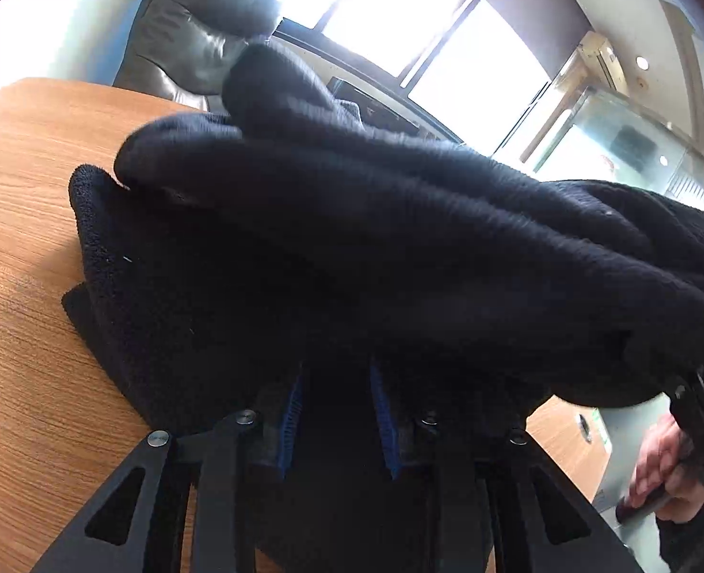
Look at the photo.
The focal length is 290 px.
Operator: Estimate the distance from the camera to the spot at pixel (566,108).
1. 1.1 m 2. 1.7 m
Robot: 2.
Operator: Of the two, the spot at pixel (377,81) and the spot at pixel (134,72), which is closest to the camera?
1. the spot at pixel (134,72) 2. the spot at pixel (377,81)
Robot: 1.
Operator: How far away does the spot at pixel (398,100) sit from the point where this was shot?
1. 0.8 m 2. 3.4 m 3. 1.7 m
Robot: 3.
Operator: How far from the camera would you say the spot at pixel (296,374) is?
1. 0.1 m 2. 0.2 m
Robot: 1.
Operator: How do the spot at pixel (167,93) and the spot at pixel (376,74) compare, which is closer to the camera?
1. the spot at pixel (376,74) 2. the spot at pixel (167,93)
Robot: 2.
